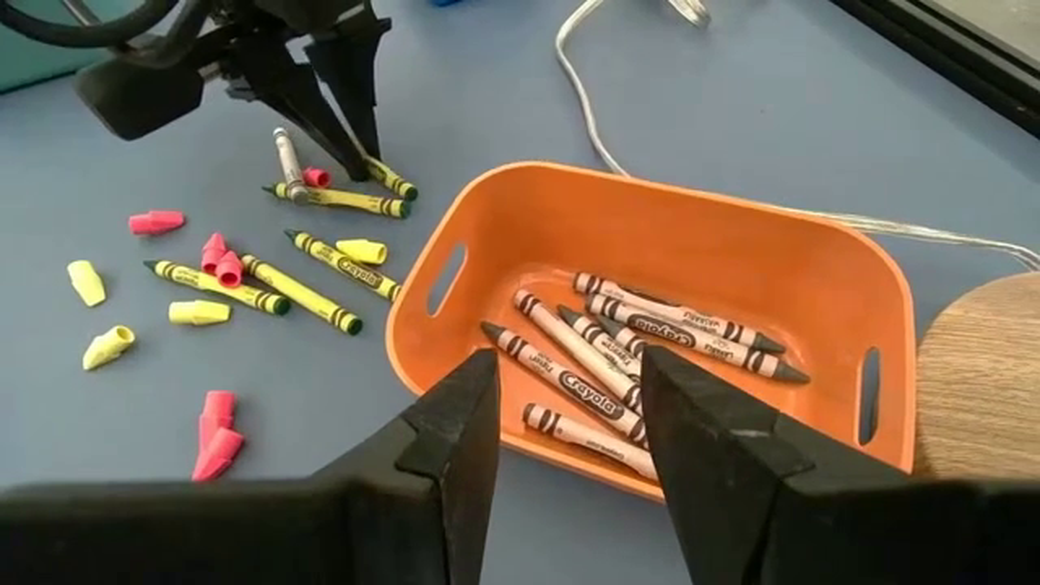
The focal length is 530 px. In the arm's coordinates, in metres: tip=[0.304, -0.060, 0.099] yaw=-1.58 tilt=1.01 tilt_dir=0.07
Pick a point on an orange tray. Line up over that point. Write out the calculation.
Orange tray: pixel (486, 212)
Going straight down, the gripper lands at: (581, 514)
Gap right in the picture ≈ -0.031 m
Gap up in the picture ≈ 0.105 m
Picture right, in the arm's axes = (cos(yaw), sin(yaw)) = (cos(-1.58), sin(-1.58)) = (-0.009, -1.000)
Picture up, in the arm's axes = (-sin(yaw), cos(yaw)) = (1.000, -0.009)
Move = gap right * picture right + gap up * picture up = -0.031 * (-0.009, -1.000) + 0.105 * (1.000, -0.009) = (0.105, 0.030) m
Goal = tip + move = (0.304, -0.060) + (0.105, 0.030) = (0.409, -0.030) m
Distance to move = sqrt(0.105^2 + 0.030^2) = 0.109 m
Lined up already (within 0.02 m)? 0.109 >= 0.02, so no
